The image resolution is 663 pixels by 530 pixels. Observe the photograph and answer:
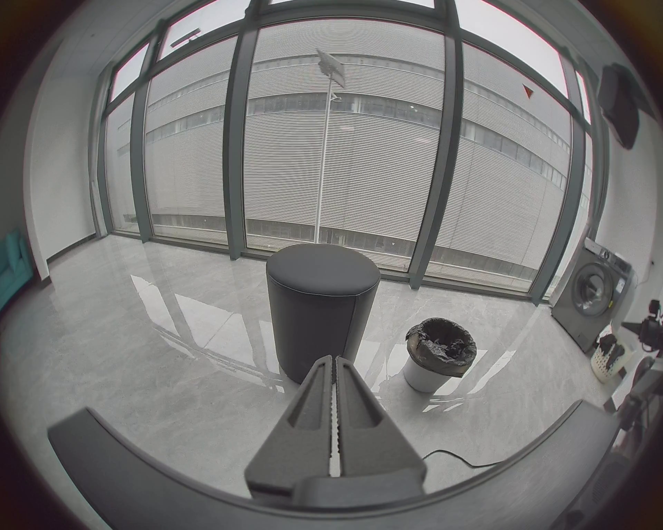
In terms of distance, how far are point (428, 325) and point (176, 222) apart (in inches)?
91.22

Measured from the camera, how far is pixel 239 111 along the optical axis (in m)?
0.935

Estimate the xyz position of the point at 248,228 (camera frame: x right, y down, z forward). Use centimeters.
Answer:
(-72.2, -31.7, 144.1)

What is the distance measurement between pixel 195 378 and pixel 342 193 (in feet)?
4.347

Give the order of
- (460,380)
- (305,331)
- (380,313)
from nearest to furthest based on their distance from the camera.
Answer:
(305,331)
(460,380)
(380,313)

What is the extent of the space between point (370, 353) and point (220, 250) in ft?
4.995

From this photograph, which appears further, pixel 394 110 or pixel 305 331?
pixel 394 110

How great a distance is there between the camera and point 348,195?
3.971ft

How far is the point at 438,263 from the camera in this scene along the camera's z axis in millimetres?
1328

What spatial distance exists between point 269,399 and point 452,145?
1.556 m

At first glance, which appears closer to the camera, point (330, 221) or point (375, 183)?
point (375, 183)

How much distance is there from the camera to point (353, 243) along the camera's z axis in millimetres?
1375

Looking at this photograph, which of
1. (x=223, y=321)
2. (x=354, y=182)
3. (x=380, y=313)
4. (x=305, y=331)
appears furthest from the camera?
(x=354, y=182)

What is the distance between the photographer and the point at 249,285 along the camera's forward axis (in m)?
1.125

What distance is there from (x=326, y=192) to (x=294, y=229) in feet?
1.271

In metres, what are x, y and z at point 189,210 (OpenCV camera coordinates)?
(-1.387, -0.538, 1.418)

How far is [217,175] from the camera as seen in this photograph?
123.9 centimetres

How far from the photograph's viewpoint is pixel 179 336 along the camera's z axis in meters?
0.679

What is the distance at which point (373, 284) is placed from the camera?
0.447 metres

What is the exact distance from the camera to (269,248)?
1.501 metres

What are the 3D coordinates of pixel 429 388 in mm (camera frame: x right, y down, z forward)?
(373, 471, 548)

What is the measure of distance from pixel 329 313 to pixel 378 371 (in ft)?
1.581

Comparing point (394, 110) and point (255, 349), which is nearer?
point (255, 349)
